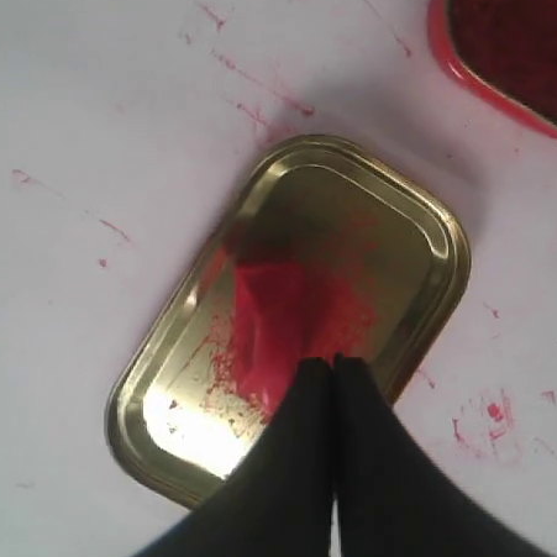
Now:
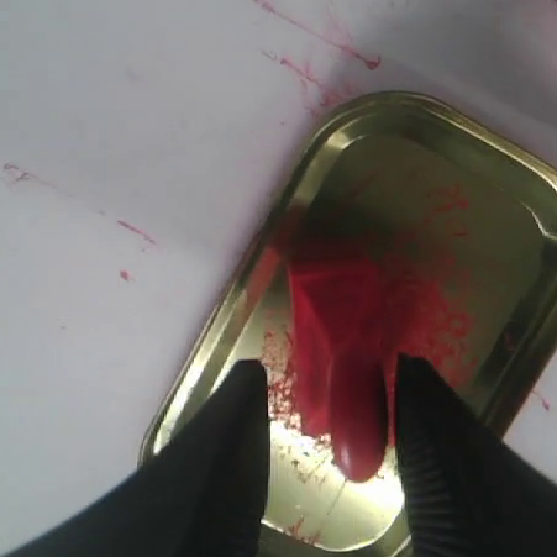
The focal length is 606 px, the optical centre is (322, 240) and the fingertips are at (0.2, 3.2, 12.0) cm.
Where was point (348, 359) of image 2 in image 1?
[278, 339]
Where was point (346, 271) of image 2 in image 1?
[277, 267]
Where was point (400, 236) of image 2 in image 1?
[323, 245]
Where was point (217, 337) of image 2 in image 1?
[174, 317]
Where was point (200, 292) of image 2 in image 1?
[162, 279]
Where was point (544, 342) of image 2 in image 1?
[428, 333]
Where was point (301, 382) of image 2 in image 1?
[239, 355]
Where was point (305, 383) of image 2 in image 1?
[241, 356]
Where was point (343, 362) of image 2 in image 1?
[274, 341]
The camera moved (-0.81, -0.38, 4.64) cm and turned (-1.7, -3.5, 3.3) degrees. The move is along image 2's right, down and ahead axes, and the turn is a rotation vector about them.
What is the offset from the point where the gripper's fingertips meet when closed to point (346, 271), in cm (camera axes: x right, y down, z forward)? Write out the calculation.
Match in image 1: (277, 267)
Lens distortion: small
With the camera's turn undone = (277, 267) rotated by (1.7, 3.5, -3.3) degrees = (315, 250)
Parallax in x = 315 − 346 = -31 px
Pixels from centre = 315 − 322 = -7 px
Depth = (focal length × move right − pixels from centre × move ahead) ÷ parallax = (606 × (-0.81) − (-7) × 4.64) ÷ (-31) = (-490.86 − (-32.48)) ÷ (-31) = -458.38 ÷ (-31) = 14.8 cm
Right of the camera = (x − centre x) × depth ÷ focal length = (346 − 322) × 14.8 ÷ 606 = 0.6 cm
Down from the camera = (y − centre y) × depth ÷ focal length = (271 − 240) × 14.8 ÷ 606 = 0.8 cm
From the fingertips = (right, down, depth) − fingertips = (0.6, 0.8, 14.8) − (0.2, 3.2, 12.0) = (0.4, -2.4, 2.8) cm
Is that point where the fingertips would close? no
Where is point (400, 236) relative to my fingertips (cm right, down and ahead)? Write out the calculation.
Match in image 1: (323, 245)
Lens distortion: small
With the camera's turn undone = (323, 245) rotated by (1.7, 3.5, -3.3) degrees = (360, 226)
Parallax in x = 360 − 400 = -40 px
Pixels from centre = 360 − 322 = 38 px
Depth = (focal length × move right − pixels from centre × move ahead) ÷ parallax = (606 × (-0.81) − 38 × 4.64) ÷ (-40) = (-490.86 − 176.32) ÷ (-40) = -667.18 ÷ (-40) = 16.7 cm
Right of the camera = (x − centre x) × depth ÷ focal length = (400 − 322) × 16.7 ÷ 606 = 2.1 cm
Down from the camera = (y − centre y) × depth ÷ focal length = (236 − 240) × 16.7 ÷ 606 = -0.1 cm
From the fingertips = (right, down, depth) − fingertips = (2.1, -0.1, 16.7) − (0.2, 3.2, 12.0) = (1.9, -3.3, 4.7) cm
Is that point where the fingertips would close? no
